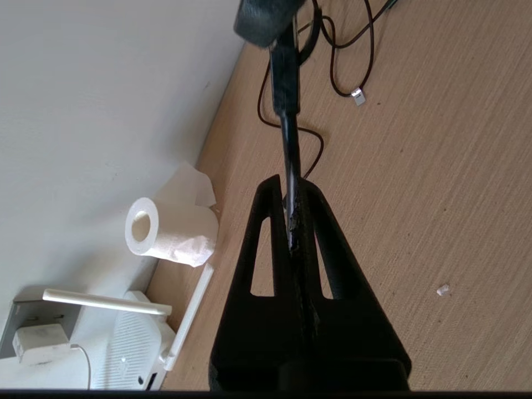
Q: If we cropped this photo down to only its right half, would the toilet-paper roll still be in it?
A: No.
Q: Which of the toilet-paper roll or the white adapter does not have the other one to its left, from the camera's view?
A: The white adapter.
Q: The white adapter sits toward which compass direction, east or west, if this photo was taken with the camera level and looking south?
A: East.
